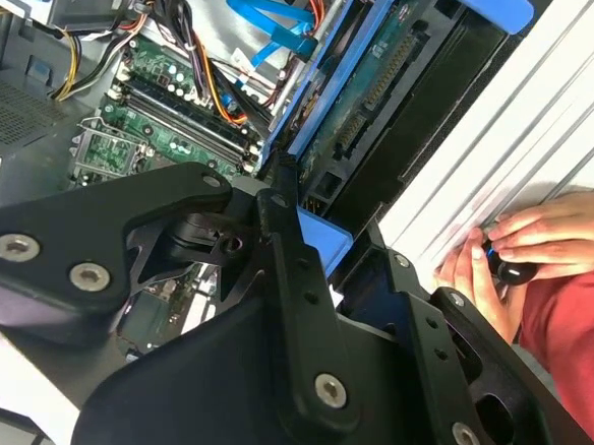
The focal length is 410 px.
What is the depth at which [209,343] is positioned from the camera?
0.070 m

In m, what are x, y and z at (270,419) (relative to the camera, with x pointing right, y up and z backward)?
(-0.004, -0.030, -0.063)

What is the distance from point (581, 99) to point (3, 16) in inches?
22.69

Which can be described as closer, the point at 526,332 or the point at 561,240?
the point at 561,240

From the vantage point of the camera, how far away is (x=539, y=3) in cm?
22.4

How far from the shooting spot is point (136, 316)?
1.416ft

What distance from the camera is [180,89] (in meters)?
0.389

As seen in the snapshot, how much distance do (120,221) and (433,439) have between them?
0.069 metres

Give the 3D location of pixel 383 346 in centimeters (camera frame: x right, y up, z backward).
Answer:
(1.9, -2.7, -8.8)

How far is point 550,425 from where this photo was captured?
84 mm

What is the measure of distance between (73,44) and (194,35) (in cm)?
11.8

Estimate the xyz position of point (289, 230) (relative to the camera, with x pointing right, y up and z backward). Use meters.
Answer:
(-0.002, -0.002, -0.101)

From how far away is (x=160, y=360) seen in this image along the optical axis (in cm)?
6.3

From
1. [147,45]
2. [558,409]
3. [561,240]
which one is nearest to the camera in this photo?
[558,409]

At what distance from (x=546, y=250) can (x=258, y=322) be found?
1.412 ft

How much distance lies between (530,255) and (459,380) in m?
0.407

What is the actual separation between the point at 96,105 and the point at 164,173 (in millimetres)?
379

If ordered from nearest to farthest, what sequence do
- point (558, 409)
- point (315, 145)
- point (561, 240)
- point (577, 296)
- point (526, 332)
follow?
1. point (558, 409)
2. point (315, 145)
3. point (561, 240)
4. point (577, 296)
5. point (526, 332)

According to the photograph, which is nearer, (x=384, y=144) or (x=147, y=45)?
(x=384, y=144)

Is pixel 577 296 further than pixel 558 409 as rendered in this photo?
Yes

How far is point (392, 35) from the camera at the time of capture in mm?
116

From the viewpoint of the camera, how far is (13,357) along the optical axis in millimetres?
61

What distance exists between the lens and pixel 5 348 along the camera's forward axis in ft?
0.200
